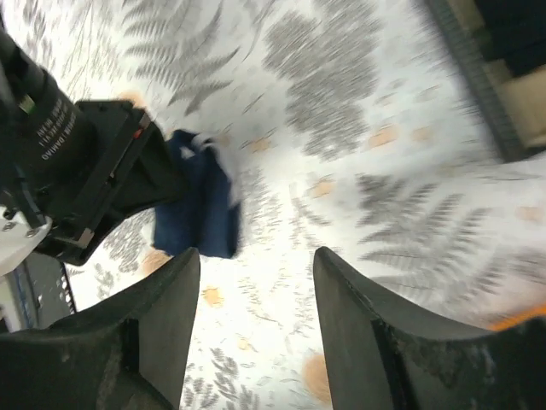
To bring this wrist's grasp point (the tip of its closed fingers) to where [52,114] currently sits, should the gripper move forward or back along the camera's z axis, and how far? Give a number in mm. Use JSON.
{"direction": "forward", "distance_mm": 21}

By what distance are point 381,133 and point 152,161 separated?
0.169 metres

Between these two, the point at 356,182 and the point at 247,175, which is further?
the point at 247,175

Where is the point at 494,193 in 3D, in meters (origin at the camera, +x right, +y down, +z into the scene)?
(0.153, -0.008, 0.260)

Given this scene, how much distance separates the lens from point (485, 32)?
209mm

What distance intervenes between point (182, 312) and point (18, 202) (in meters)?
0.122

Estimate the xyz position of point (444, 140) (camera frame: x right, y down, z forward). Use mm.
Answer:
(122, -46, 267)

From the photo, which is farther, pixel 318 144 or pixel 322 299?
pixel 318 144

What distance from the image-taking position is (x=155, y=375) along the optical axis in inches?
3.42

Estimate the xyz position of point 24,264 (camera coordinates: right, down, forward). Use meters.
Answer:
(-0.262, 0.062, 0.375)

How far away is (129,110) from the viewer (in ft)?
0.703

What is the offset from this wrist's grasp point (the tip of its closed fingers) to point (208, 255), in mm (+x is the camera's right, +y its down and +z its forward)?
(-49, 24, 166)

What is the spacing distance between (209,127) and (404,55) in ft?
0.529

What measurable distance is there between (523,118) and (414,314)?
0.193m

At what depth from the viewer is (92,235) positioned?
0.194m

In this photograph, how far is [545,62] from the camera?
20.6cm

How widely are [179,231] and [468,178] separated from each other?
0.724 ft

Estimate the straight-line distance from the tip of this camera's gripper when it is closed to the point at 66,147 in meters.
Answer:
0.113

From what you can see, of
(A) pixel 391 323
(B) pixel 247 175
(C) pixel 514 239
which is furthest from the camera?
(B) pixel 247 175

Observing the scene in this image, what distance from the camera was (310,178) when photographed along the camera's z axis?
0.293 m

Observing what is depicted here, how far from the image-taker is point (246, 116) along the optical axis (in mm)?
304

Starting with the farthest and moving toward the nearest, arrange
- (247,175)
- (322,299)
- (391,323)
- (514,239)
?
(247,175), (514,239), (322,299), (391,323)

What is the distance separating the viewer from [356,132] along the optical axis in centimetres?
28.2

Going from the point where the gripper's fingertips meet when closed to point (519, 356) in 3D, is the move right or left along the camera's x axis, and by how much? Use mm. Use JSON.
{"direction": "right", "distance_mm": 32}

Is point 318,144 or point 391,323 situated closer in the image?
point 391,323

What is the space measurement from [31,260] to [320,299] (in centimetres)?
35.9

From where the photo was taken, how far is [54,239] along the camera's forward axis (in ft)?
0.613
